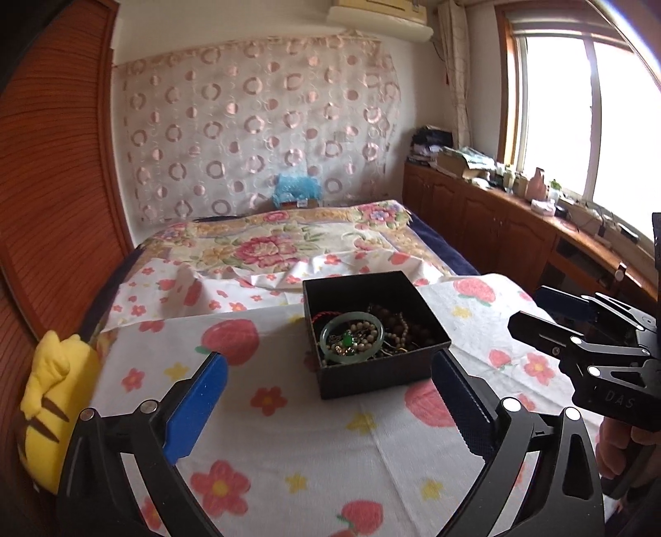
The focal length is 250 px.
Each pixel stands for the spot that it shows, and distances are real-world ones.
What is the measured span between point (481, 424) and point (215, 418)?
22.9 centimetres

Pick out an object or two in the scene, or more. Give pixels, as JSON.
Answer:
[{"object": "bangle", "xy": [351, 338]}]

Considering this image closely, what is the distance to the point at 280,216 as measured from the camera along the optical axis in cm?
131.7

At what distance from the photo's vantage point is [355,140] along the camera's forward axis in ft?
5.98

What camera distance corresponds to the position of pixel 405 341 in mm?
254

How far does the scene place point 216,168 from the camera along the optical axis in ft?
5.51

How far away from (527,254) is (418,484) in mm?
1372

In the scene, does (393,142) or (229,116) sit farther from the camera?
(393,142)

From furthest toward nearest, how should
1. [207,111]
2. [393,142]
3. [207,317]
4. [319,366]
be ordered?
[393,142]
[207,111]
[207,317]
[319,366]

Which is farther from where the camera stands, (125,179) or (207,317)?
(125,179)

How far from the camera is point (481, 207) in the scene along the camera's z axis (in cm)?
134.0

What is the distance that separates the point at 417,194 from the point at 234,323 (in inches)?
80.74

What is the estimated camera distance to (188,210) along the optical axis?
5.841ft

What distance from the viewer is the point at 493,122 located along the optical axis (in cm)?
136.3

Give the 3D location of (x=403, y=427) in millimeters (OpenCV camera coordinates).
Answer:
(68, 136, 200)

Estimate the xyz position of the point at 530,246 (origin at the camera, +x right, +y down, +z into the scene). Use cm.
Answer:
(106.0, -18.3, 102.6)

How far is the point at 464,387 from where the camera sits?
0.253ft

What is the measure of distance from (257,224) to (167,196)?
3.541 feet
